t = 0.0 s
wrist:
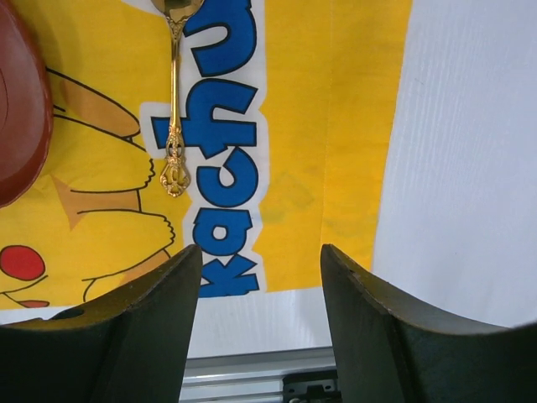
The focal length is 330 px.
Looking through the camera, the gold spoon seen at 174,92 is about 20 cm away.
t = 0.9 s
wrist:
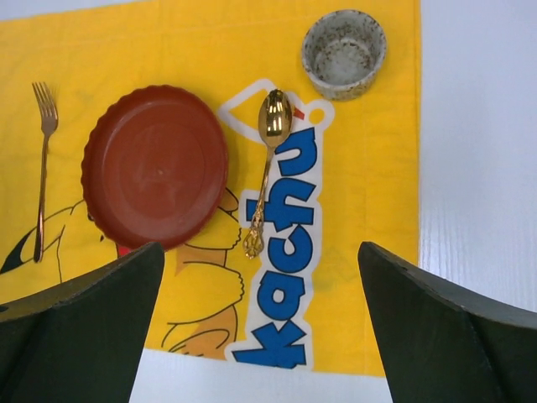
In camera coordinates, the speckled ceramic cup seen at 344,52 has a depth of 31 cm.
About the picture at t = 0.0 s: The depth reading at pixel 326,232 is 27 cm.
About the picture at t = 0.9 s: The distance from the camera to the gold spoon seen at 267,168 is 33 cm.
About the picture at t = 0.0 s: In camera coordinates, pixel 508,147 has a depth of 24 cm.
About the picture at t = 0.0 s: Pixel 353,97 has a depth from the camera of 21 cm.
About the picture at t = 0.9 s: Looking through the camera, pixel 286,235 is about 32 cm away.
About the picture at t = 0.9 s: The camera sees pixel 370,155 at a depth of 31 cm.
